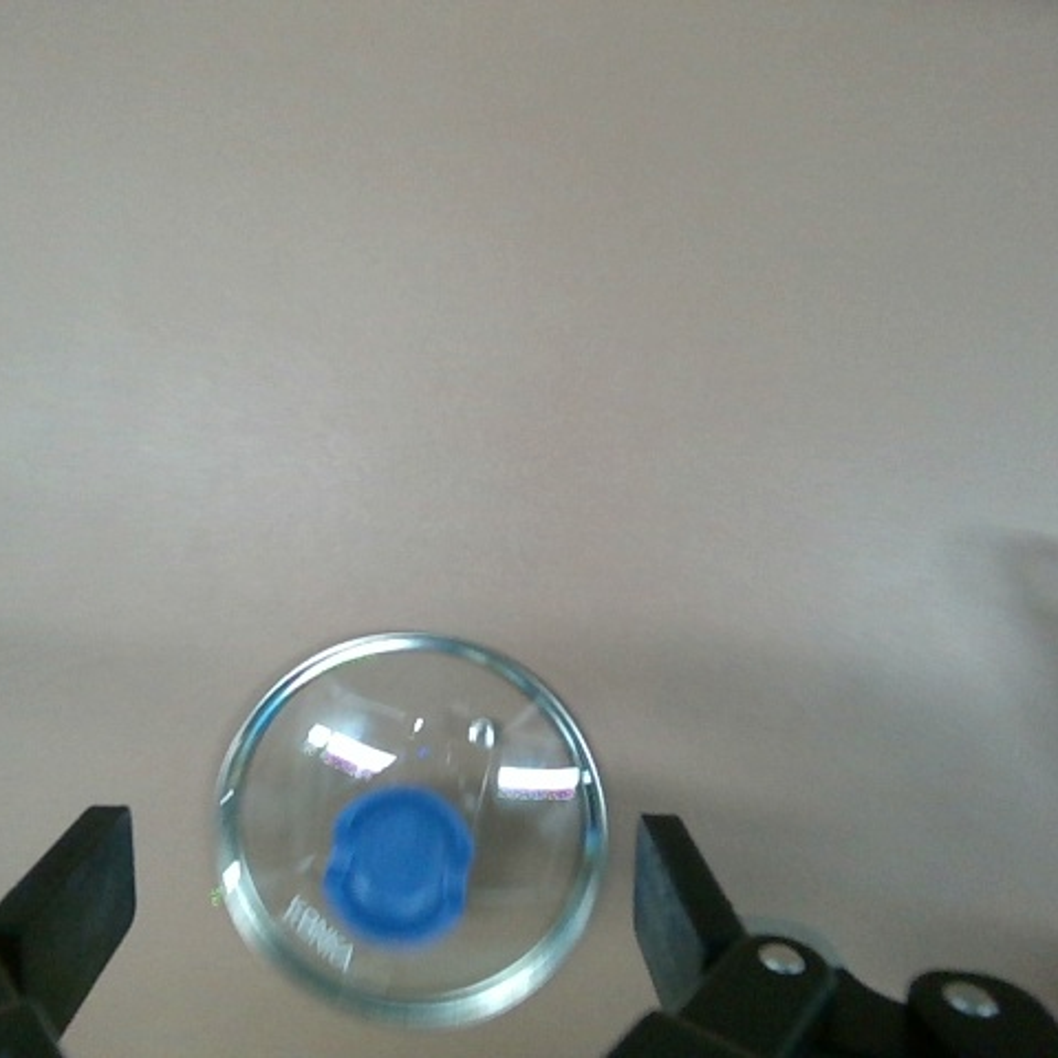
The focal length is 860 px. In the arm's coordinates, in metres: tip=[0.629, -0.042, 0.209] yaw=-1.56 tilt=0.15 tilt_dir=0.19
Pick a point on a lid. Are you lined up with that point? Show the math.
Lid: pixel (411, 827)
Where the gripper would land: (431, 707)
Offset right in the picture ≈ -0.006 m
Offset up in the picture ≈ -0.039 m
Picture right, in the arm's axes = (cos(yaw), sin(yaw)) = (cos(-1.56), sin(-1.56)) = (0.011, -1.000)
Picture up, in the arm's axes = (-sin(yaw), cos(yaw)) = (1.000, 0.011)
Move = offset right × picture right + offset up × picture up = -0.006 × (0.011, -1.000) + (-0.039) × (1.000, 0.011) = (-0.039, 0.006) m
Target = tip + move = (0.629, -0.042) + (-0.039, 0.006) = (0.590, -0.036) m
Distance to move = √((-0.039)² + 0.006²) = 0.039 m
Lined up (within 0.02 m)? 0.039 ≥ 0.02, so no
